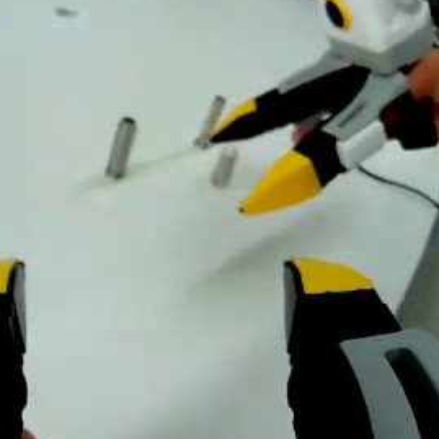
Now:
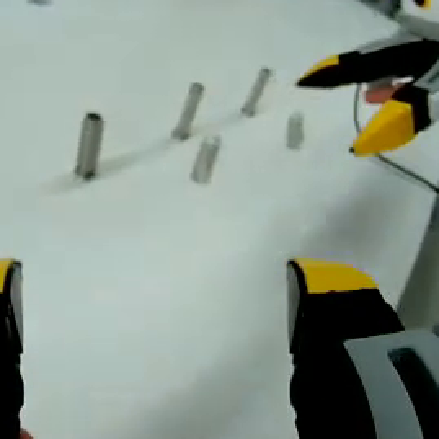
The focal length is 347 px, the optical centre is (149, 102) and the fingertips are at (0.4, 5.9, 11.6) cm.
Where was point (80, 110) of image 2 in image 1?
[114, 115]
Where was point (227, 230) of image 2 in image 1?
[241, 236]
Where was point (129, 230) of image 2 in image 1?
[154, 229]
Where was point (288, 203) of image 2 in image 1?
[298, 212]
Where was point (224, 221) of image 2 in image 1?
[238, 227]
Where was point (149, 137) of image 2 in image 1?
[174, 144]
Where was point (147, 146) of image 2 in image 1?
[172, 152]
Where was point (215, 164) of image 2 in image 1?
[232, 172]
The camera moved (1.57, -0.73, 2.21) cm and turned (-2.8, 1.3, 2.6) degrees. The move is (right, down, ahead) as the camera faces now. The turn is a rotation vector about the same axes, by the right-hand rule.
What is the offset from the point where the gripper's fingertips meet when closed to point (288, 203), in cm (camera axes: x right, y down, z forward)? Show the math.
Same point in image 1: (298, 212)
Lens distortion: too large to triangulate
Depth by eye ~ 28.6 cm
Right of the camera ~ 12.5 cm
Down from the camera ~ 9.1 cm
Offset = (right, down, depth) - fingertips = (12.5, 9.1, 28.6) - (0.4, 5.9, 11.6) = (12.1, 3.2, 17.0) cm
If I closed now, would that point be between the fingertips? no
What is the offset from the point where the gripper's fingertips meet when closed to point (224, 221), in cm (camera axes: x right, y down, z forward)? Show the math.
Same point in image 1: (238, 227)
Lens distortion: too large to triangulate
Depth by eye ~ 25.8 cm
Right of the camera ~ 5.9 cm
Down from the camera ~ 9.4 cm
Offset = (right, down, depth) - fingertips = (5.9, 9.4, 25.8) - (0.4, 5.9, 11.6) = (5.5, 3.5, 14.2) cm
If I closed now, would that point be between the fingertips? no
